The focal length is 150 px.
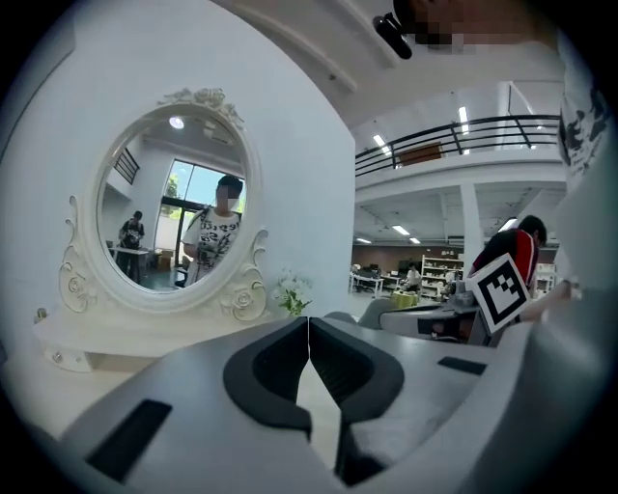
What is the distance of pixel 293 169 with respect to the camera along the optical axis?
0.568 m

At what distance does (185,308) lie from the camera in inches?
12.32

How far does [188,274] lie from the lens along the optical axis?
13.66 inches

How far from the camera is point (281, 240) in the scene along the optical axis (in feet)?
1.784

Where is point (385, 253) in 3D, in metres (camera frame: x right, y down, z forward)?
(2.970, 0.256, 5.266)

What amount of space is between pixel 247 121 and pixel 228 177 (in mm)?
235

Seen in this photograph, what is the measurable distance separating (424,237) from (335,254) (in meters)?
6.060

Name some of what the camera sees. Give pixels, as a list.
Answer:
- mirror [174, 211]

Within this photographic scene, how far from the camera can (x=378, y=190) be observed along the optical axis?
262.9 centimetres

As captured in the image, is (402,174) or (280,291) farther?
(402,174)

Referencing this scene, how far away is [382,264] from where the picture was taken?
5.307 meters

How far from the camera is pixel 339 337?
0.076 meters

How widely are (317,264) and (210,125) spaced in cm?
70.6

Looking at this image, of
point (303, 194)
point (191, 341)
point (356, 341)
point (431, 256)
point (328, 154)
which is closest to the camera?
point (356, 341)

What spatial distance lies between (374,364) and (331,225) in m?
0.732

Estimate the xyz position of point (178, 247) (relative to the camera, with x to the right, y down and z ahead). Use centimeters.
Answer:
(-37.5, 0.2, 33.6)

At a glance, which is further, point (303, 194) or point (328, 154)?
point (328, 154)

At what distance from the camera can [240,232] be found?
16.52 inches
